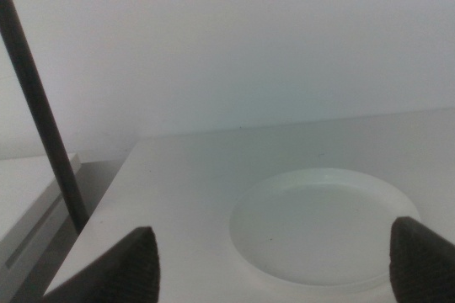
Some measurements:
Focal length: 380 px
- To tow the white bowl at pixel column 324, row 226 closer to the centre of the photo, which side of it should the rope be tied to, left or right?
- Left
- Suppose the planner flips the frame vertically. Which side, right or left, holds the white bowl at pixel column 324, row 226?
- Right
